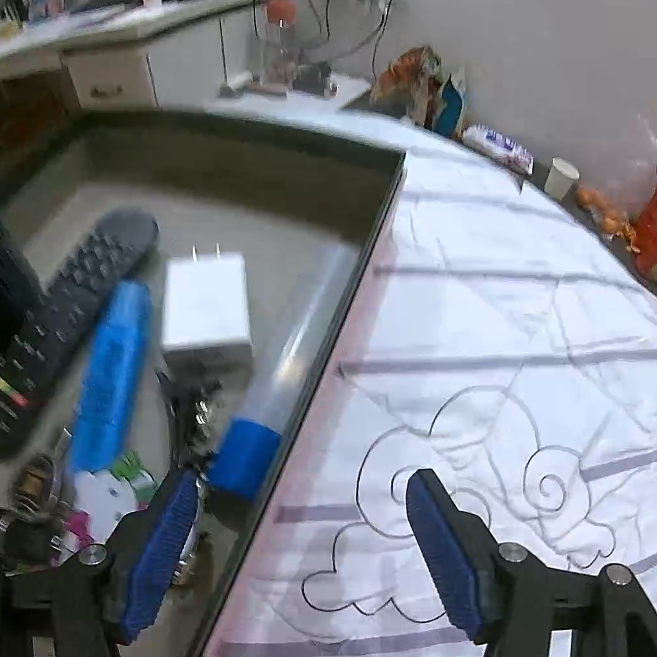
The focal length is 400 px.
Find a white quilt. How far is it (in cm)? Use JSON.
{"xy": [502, 356], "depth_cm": 16.4}
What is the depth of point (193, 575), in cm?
11.9
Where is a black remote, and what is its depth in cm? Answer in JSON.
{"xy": [21, 380], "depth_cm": 13.6}
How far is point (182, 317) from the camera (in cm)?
14.0
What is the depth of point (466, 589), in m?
0.067
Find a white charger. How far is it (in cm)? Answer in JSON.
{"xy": [204, 295], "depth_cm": 14.5}
